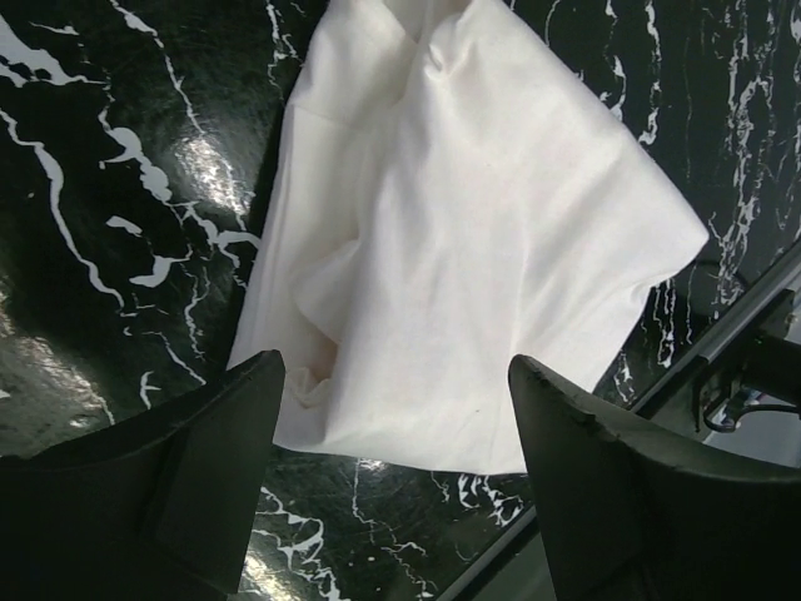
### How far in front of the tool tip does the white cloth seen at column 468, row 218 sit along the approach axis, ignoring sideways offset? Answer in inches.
3.0 in

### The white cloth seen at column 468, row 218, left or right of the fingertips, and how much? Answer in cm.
right: 2.9 cm

